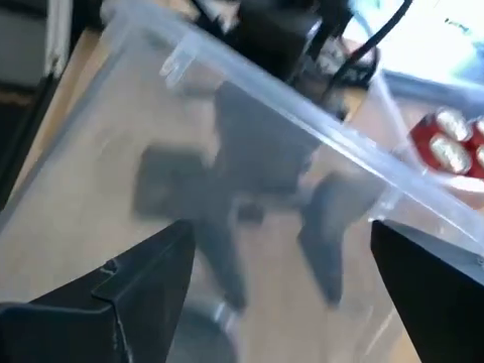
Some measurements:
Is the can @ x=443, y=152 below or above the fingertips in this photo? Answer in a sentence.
The can @ x=443, y=152 appears above the fingertips in the photo.

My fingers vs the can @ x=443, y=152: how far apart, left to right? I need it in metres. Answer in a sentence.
The lateral move that lines the hand up with the can @ x=443, y=152 is 0.171 m to the right.

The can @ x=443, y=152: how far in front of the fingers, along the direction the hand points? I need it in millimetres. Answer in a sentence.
Along the tool axis, the can @ x=443, y=152 sits beyond the tool tip by 220 mm.

